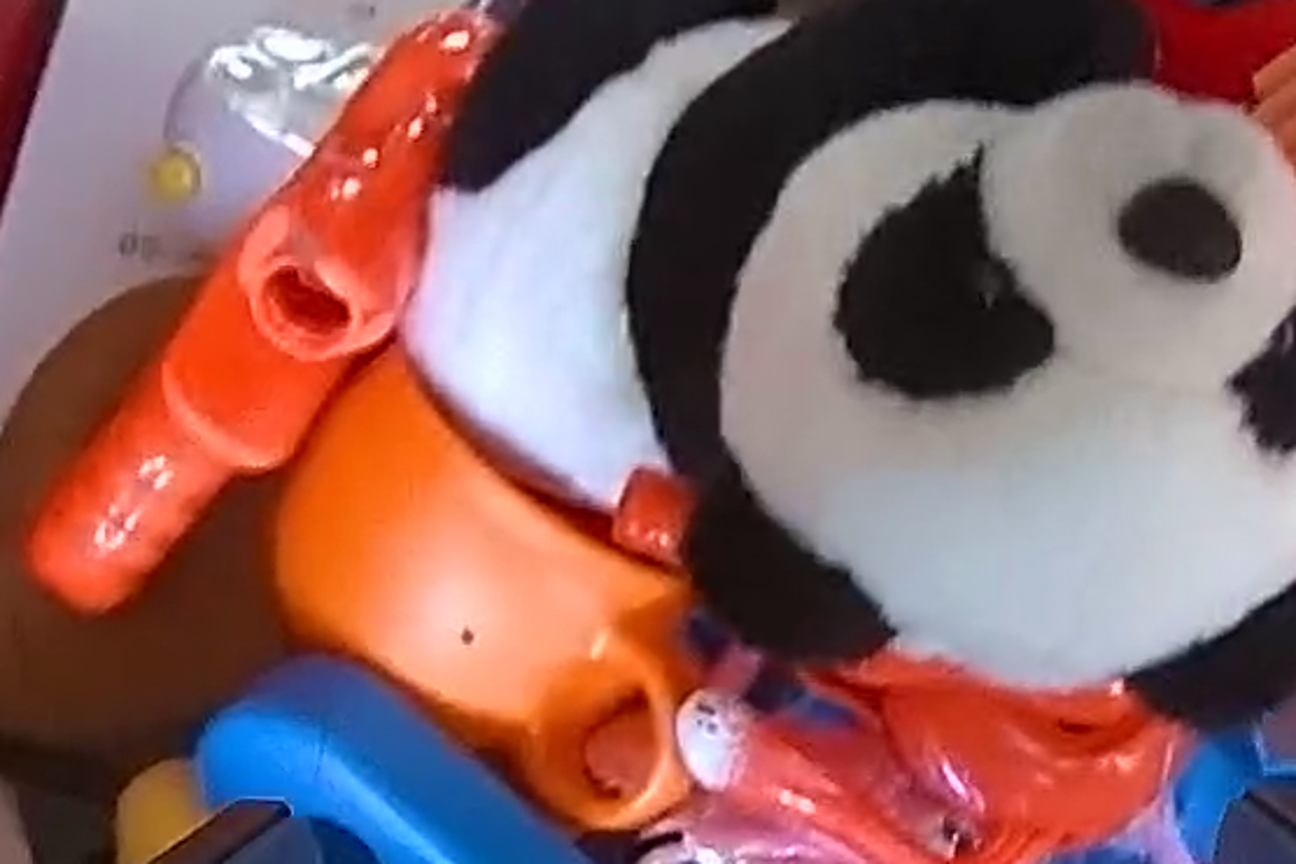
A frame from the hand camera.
If the robot clears objects from right to left in the image, which does it pick first, the orange toy gun at pixel [241, 364] or the black-and-white panda plush at pixel [1010, 341]? Answer in JSON.
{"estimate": "the black-and-white panda plush"}

Is the claim 'the orange toy gun at pixel [241, 364] is not on the left side of the photo' correct? Answer in JSON.
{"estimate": "no"}

